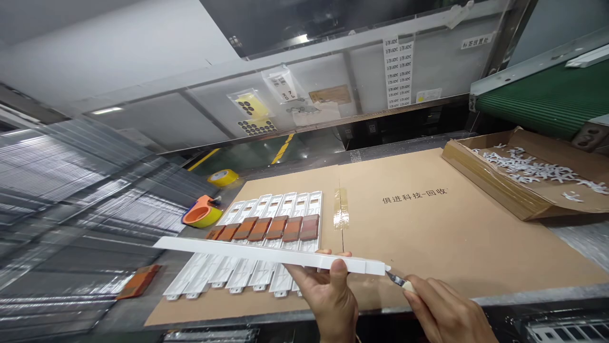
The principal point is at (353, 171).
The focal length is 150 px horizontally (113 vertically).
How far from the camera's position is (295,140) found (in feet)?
8.117

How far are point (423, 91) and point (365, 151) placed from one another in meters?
0.376

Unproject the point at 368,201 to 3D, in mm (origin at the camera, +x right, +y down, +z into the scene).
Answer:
(46, 125, 475)

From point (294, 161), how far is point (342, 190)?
0.419 metres

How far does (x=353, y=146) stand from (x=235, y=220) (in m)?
0.818

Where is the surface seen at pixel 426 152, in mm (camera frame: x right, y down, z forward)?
(295, -101, 613)

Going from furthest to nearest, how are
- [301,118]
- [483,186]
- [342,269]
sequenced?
[301,118] → [483,186] → [342,269]

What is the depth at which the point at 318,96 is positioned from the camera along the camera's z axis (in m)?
0.568

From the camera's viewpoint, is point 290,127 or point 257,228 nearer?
point 257,228

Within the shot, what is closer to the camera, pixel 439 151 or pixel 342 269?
pixel 342 269

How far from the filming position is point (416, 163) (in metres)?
0.571

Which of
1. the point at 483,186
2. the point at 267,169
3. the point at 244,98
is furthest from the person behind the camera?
the point at 267,169

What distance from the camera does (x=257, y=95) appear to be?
0.520 meters

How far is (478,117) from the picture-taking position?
24.48 inches

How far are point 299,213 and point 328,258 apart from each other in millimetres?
310

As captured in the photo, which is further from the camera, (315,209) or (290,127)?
(290,127)

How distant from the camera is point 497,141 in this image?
0.560 m

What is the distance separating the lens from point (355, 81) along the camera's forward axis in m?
0.532

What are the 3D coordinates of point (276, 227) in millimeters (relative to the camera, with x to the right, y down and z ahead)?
(-225, 217, 441)

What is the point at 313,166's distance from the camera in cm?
71.7

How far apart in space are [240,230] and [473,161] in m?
0.743

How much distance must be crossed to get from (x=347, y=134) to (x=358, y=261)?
35.89 inches

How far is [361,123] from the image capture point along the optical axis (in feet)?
3.069
